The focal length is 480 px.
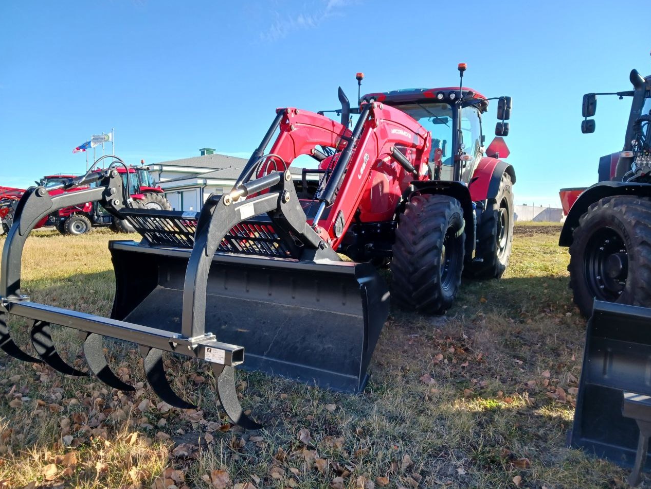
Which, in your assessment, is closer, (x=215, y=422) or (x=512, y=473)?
(x=512, y=473)

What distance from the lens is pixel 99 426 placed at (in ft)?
9.30

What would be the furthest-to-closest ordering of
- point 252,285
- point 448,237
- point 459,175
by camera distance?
point 459,175 → point 448,237 → point 252,285

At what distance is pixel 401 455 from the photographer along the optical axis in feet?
8.55

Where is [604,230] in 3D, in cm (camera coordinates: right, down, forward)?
(245, -12, 417)

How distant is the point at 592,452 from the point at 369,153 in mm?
2720

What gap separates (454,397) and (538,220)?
36380mm

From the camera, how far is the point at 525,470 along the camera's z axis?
2503 mm

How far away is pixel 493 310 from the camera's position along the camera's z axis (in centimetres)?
523

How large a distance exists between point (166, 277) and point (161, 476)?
2.40 meters

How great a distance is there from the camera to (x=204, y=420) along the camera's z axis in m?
2.94

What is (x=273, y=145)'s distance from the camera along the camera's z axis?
176 inches

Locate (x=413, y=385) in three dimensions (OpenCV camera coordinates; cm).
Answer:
(63, 101, 341)

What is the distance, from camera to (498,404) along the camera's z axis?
3210mm

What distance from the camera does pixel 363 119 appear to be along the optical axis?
4127 mm

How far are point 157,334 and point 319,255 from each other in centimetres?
140

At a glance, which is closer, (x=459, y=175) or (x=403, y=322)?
(x=403, y=322)

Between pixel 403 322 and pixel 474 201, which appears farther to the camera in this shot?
pixel 474 201

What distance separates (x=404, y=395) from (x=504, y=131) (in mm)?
4045

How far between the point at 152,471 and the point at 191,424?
0.49 meters

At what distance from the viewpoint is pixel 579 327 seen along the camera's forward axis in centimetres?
461

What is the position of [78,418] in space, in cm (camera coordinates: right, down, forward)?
(-152, 106, 292)

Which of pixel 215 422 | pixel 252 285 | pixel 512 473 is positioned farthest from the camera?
pixel 252 285
